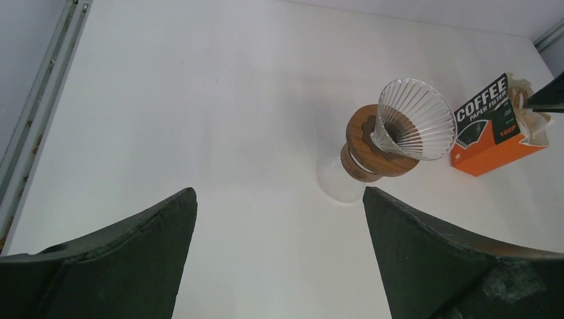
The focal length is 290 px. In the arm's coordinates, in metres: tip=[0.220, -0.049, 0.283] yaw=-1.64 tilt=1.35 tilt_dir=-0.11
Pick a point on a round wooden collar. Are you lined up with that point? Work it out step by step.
Round wooden collar: pixel (386, 164)
Going straight down, the gripper lands at: (243, 263)
Gap right in the picture ≈ 0.154 m
Gap up in the picture ≈ 0.096 m
Picture right, in the arm's axes = (cos(yaw), sin(yaw)) = (cos(-1.64), sin(-1.64)) = (-0.069, -0.998)
Picture up, in the arm's axes = (-sin(yaw), cos(yaw)) = (0.998, -0.069)
Move = gap right × picture right + gap up × picture up = 0.154 × (-0.069, -0.998) + 0.096 × (0.998, -0.069) = (0.085, -0.160) m
Target = tip + move = (0.220, -0.049) + (0.085, -0.160) = (0.305, -0.209) m
Length of the move = √(0.085² + (-0.160)²) = 0.181 m
Lined up (within 0.02 m)? 0.181 ≥ 0.02, so no
